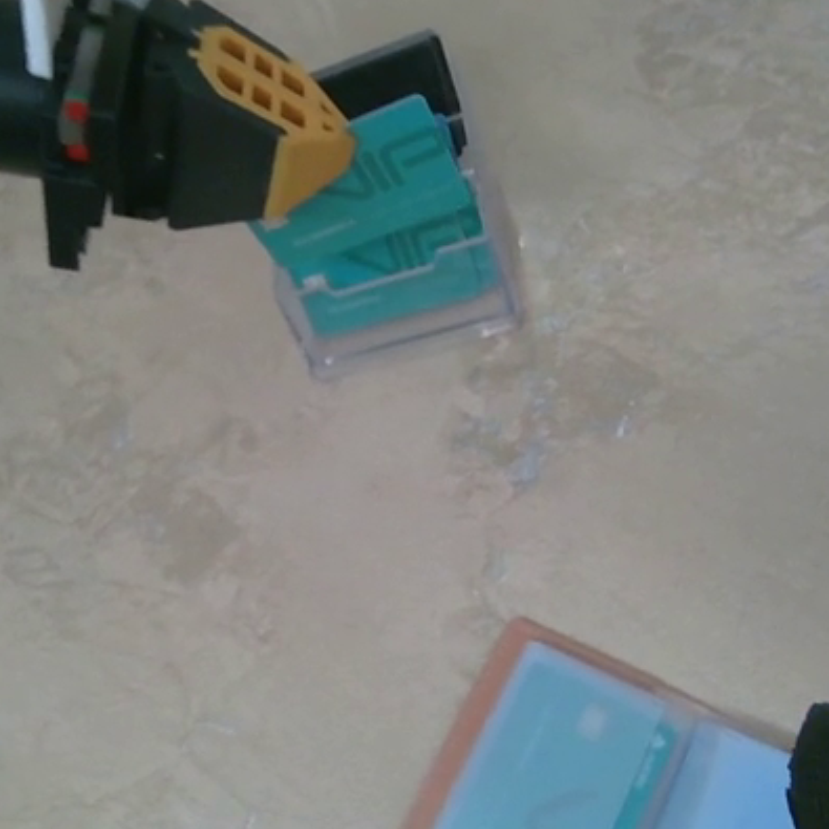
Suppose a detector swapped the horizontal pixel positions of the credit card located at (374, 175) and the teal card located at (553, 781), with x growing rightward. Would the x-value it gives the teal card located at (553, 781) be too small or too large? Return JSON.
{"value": "too small"}

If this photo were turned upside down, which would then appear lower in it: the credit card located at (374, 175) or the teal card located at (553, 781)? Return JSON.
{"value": "the credit card"}

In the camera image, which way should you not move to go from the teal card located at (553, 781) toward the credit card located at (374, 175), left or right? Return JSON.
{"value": "right"}

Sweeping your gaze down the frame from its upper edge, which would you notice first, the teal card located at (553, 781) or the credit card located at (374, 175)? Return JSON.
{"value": "the credit card"}

